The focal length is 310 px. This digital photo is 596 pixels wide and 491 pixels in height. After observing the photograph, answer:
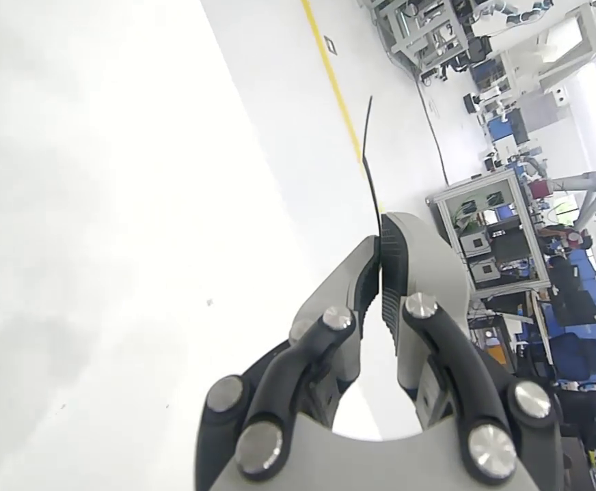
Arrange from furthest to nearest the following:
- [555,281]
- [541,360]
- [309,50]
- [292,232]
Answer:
[541,360]
[555,281]
[309,50]
[292,232]

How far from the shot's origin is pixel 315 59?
213.1 centimetres

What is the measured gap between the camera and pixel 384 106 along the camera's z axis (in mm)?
2827

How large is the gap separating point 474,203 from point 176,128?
313.0 centimetres

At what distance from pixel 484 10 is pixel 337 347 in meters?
4.59

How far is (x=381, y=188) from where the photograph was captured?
2355 millimetres

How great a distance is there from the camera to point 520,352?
2778 mm

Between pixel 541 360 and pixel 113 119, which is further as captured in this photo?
pixel 541 360

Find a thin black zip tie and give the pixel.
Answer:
(372, 184)

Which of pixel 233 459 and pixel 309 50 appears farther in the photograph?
pixel 309 50

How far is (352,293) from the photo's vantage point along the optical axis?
9.7 cm

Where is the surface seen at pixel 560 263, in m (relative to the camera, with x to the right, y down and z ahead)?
(2.730, 0.206, 2.599)

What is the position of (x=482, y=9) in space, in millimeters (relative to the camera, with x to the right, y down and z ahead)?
(2133, -2773, 3007)

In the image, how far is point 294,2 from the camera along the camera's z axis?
6.949 ft

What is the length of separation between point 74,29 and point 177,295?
297 millimetres

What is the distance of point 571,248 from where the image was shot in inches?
102.78

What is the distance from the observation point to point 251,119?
5.156 ft

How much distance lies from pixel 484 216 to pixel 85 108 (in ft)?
11.16
